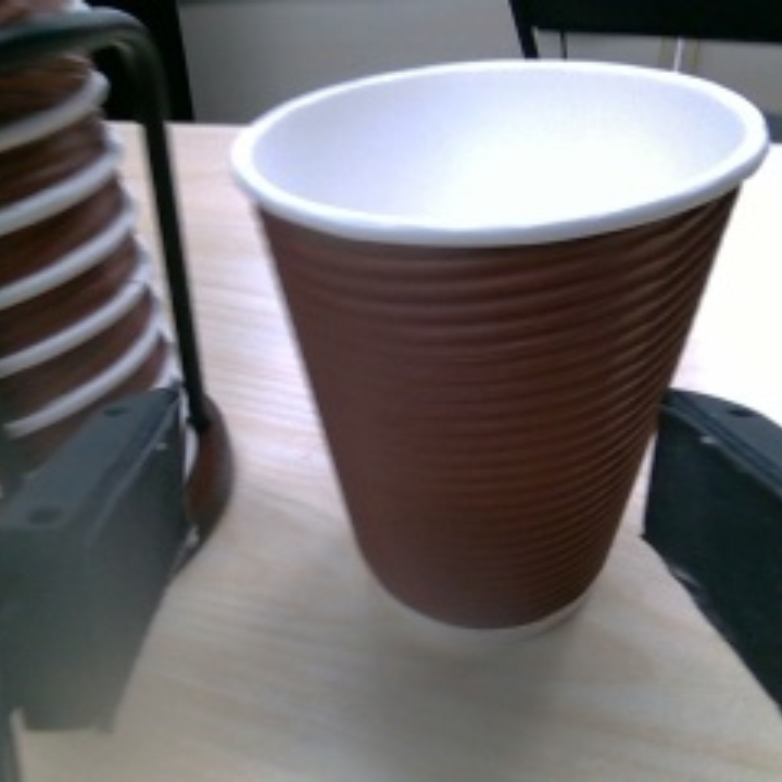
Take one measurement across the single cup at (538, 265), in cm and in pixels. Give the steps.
Physical size ~ 10.4 cm
Endpoints: (470, 63), (621, 510)
Size in pixels = sqrt((621 - 470)**2 + (510 - 63)**2) = 472 px
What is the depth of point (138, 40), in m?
0.149
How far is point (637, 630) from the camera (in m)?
0.162
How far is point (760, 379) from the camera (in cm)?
23.2
